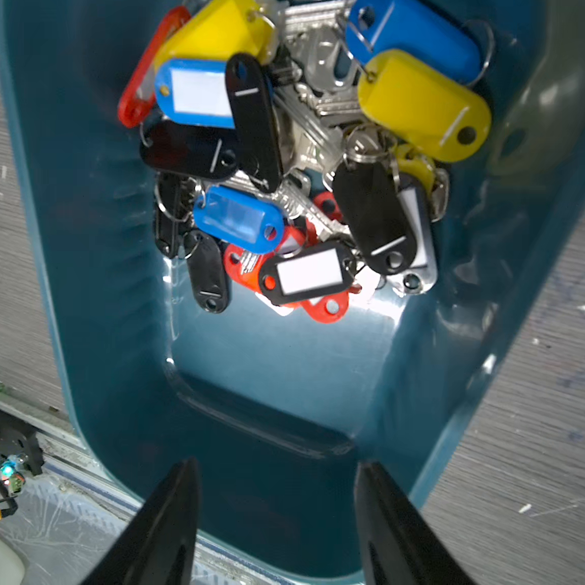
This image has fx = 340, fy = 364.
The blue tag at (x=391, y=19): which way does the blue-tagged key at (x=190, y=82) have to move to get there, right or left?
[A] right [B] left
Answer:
[A]
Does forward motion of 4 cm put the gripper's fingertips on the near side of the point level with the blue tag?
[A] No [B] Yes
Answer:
[B]
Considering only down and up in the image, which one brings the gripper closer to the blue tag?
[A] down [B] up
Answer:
[B]
